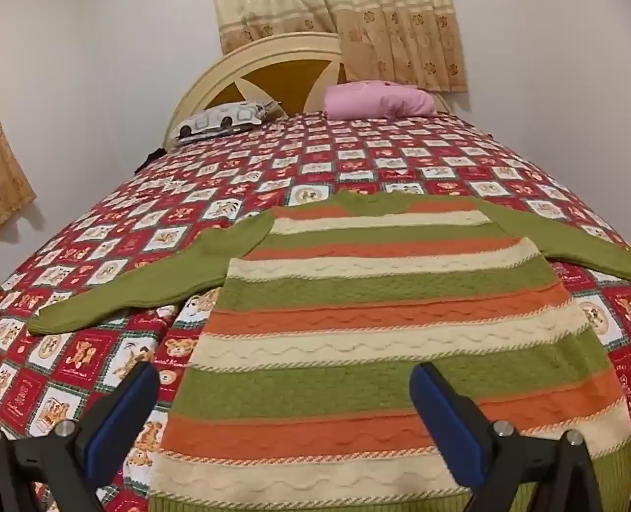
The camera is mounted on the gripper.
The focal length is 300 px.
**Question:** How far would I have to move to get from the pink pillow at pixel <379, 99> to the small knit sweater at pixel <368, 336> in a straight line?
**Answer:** 1.3 m.

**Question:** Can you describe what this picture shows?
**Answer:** A green, orange and cream striped sweater is spread out on a bed with a red patterned cover, with pillows and a curved headboard at the far end and two dark gripper fingers in the foreground.

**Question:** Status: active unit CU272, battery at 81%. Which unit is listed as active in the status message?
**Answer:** The active unit is CU272.

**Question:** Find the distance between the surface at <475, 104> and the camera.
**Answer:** 1.6 m.

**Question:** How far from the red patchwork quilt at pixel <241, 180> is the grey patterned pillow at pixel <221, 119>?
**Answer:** 1.0 m.

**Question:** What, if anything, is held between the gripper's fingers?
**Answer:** Nothing is held between the fingers.

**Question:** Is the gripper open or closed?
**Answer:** The gripper is open.

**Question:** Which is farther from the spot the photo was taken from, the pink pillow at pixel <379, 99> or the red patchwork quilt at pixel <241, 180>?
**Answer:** The pink pillow.

